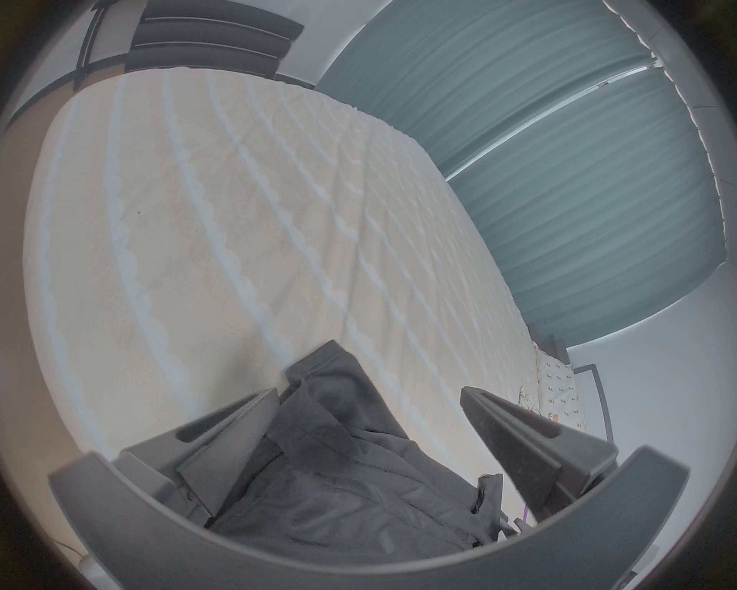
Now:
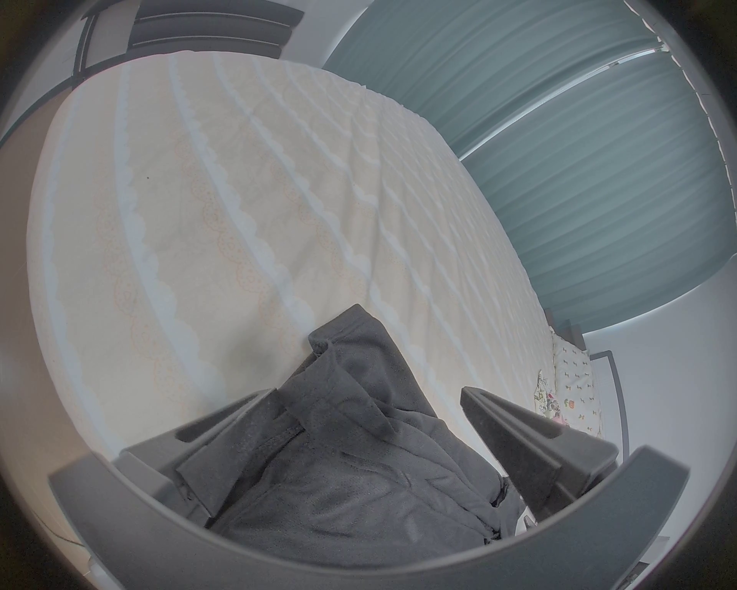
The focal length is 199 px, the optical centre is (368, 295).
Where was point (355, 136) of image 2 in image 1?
[341, 164]
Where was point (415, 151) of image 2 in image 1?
[402, 176]
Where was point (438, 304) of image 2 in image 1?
[414, 331]
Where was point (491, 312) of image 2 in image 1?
[469, 334]
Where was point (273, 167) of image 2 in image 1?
[259, 202]
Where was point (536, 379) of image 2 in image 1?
[518, 395]
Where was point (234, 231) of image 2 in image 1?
[220, 270]
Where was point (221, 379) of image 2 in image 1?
[210, 407]
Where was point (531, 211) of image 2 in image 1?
[516, 229]
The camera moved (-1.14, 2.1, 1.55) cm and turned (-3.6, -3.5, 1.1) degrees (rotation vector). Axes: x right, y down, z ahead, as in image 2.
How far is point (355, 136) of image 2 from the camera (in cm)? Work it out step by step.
Match in image 1: (341, 164)
Lens distortion: too large to triangulate
Depth by eye ≈ 29.0 cm
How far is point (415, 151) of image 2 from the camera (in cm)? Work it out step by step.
Match in image 1: (402, 176)
Lens distortion: too large to triangulate
Depth by eye ≈ 46.6 cm
